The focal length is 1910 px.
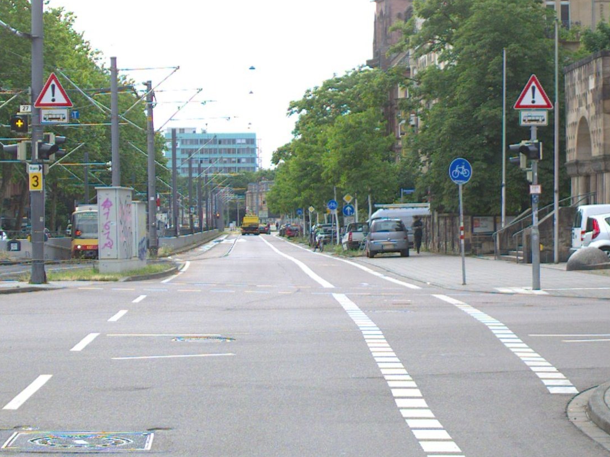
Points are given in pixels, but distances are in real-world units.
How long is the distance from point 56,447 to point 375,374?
582 centimetres

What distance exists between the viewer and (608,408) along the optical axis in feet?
49.8

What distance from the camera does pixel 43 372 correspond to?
1882cm

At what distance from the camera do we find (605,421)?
1484cm

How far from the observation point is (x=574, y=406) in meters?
15.9

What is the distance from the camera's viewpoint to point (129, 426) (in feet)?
47.4

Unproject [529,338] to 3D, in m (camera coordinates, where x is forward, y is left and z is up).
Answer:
(23.63, -2.77, -1.34)

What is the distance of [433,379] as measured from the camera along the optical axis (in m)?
18.0

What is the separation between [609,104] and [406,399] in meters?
49.2

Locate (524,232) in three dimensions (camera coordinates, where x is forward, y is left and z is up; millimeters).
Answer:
(69194, -7933, -134)

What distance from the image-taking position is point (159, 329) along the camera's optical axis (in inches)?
984

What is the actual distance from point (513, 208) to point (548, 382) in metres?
60.5

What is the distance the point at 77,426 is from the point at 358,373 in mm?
5043

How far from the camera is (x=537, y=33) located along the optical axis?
256 ft

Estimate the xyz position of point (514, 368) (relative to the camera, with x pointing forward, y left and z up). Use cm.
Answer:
(1916, -209, -139)

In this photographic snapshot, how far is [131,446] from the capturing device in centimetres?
1336

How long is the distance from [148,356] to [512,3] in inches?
2299
